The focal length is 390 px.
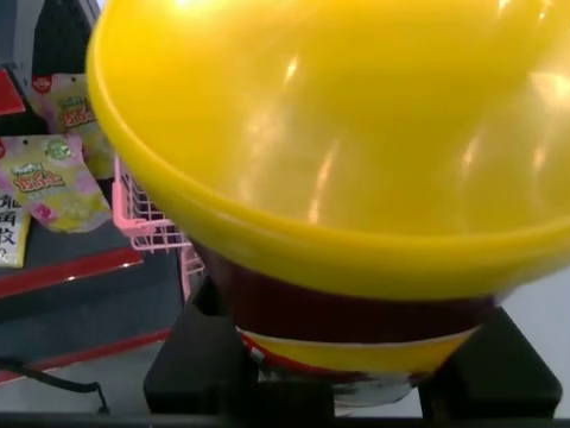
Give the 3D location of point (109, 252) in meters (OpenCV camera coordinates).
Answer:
(-0.332, 0.073, 0.749)

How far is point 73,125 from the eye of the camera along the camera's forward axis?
73.9 centimetres

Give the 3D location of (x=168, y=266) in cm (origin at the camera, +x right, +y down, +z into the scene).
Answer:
(-34.0, 15.4, 114.6)

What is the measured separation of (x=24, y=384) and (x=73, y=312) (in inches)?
8.64

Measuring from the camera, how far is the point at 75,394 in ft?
3.497

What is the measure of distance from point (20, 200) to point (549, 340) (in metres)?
1.464

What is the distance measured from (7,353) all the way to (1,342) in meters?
0.034

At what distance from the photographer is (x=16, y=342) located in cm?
104.7

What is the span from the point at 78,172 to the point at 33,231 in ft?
0.655

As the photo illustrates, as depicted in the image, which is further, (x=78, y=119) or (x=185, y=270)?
(x=185, y=270)

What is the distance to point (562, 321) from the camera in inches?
49.21

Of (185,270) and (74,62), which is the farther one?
(185,270)

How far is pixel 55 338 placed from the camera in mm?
1057

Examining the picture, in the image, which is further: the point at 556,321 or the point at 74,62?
the point at 556,321

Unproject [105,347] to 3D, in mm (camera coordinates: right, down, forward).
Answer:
(-485, 361, 1066)

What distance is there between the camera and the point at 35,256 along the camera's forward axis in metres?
0.736

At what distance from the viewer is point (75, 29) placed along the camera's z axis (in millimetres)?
661

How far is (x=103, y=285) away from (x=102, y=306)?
0.184ft

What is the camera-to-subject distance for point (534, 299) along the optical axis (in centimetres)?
128.5

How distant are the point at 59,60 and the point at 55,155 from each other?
0.190 meters

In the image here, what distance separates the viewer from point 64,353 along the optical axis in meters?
1.044
